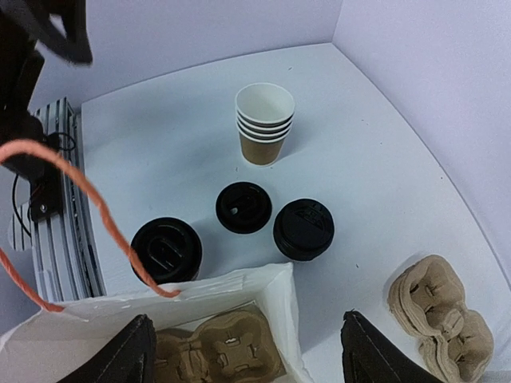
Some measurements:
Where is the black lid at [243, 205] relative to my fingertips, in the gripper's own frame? left 0.5 centimeters, down 12.1 centimeters and forward 31.4 centimeters
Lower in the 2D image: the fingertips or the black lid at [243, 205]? the fingertips
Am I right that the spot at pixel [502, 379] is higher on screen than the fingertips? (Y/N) N
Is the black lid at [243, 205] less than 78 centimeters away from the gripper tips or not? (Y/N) Y
